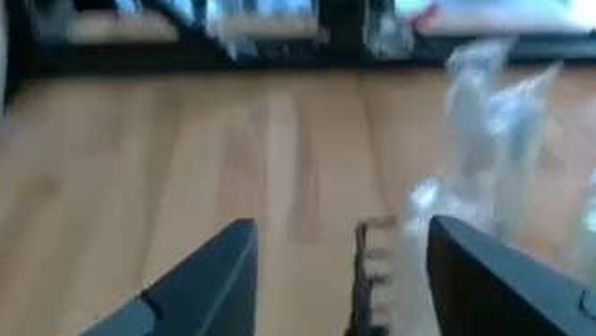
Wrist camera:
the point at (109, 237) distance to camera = 458 mm.
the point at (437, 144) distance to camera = 558 mm.
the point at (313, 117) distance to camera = 598 mm.
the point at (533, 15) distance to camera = 778 mm.
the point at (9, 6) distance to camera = 618 mm.
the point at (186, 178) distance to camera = 516 mm.
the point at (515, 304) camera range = 75 mm.
